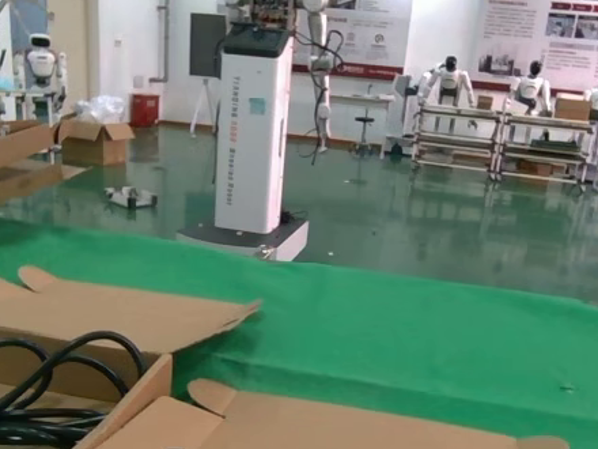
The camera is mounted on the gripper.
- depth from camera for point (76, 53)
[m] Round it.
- roughly 6.18 m
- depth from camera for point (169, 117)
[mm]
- roughly 7465 mm
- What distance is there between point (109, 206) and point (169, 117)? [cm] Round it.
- roughly 372 cm
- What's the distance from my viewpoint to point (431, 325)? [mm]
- roughly 634 mm
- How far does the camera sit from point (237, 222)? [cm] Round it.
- roughly 268 cm
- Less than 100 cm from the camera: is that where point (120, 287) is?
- yep
